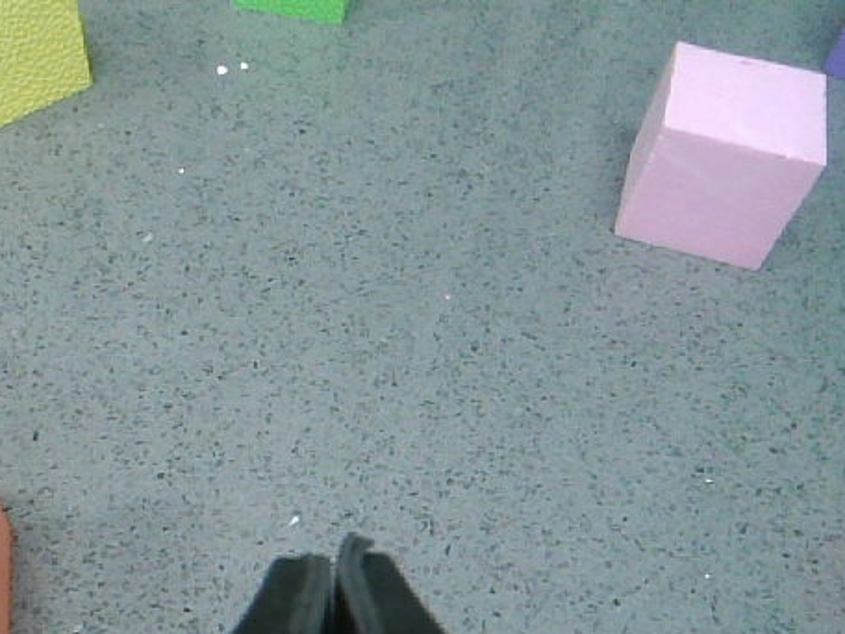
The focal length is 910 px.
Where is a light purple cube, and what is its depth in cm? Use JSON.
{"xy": [731, 147], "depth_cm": 35.5}
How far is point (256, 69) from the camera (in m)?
0.459
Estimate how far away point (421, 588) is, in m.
0.304
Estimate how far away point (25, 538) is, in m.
0.307
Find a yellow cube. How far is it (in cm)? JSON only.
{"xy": [2, 60], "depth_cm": 40.1}
